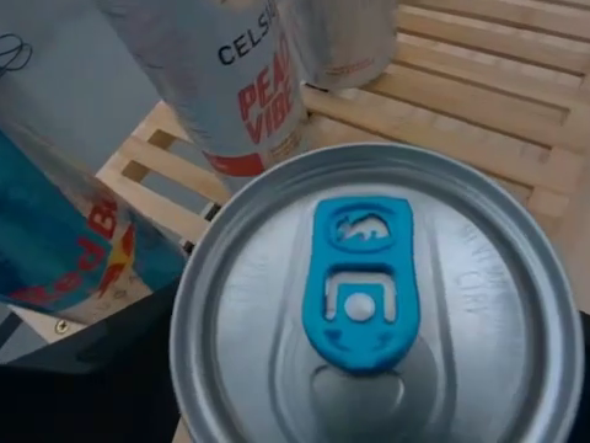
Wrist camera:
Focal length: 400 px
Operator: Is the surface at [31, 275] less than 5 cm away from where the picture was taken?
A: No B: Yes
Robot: A
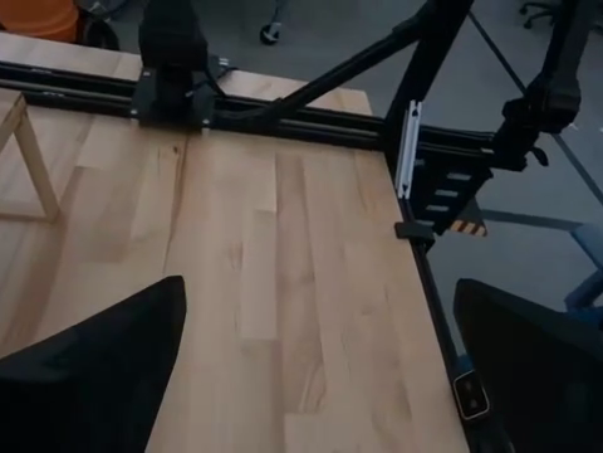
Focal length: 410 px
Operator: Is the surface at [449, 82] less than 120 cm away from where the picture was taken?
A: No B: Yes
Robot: A
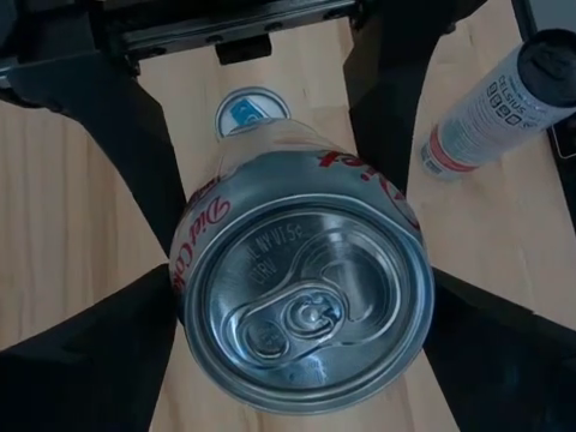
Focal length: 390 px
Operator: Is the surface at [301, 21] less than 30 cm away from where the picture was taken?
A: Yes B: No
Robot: A
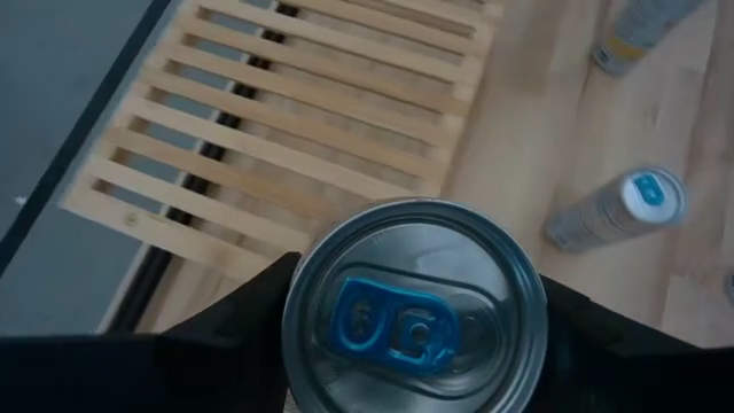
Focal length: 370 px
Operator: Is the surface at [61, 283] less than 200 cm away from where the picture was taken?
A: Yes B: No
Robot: A
